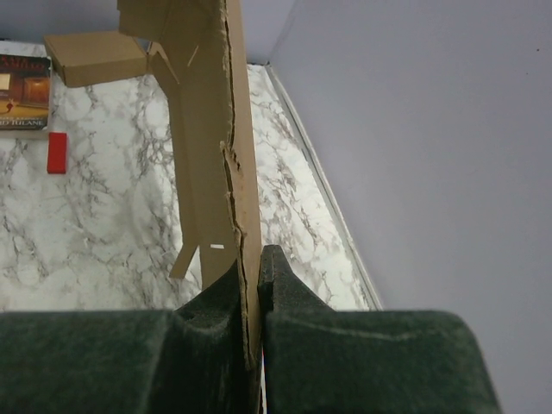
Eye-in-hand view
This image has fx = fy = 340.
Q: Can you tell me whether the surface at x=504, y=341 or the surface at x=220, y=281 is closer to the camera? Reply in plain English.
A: The closer one is the surface at x=220, y=281.
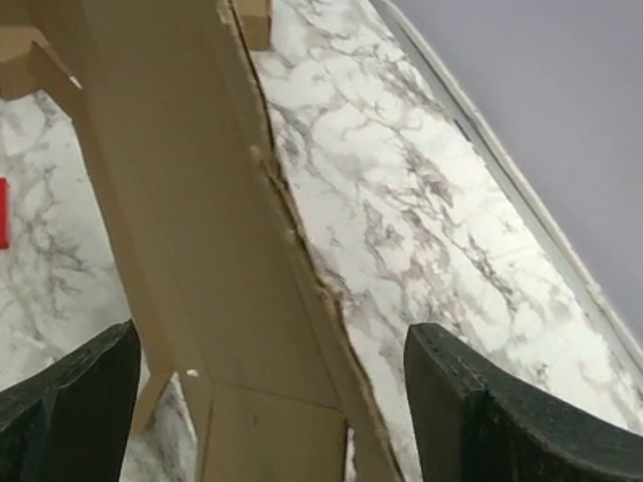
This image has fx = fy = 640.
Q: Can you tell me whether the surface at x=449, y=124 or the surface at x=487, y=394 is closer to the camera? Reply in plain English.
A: The closer one is the surface at x=487, y=394.
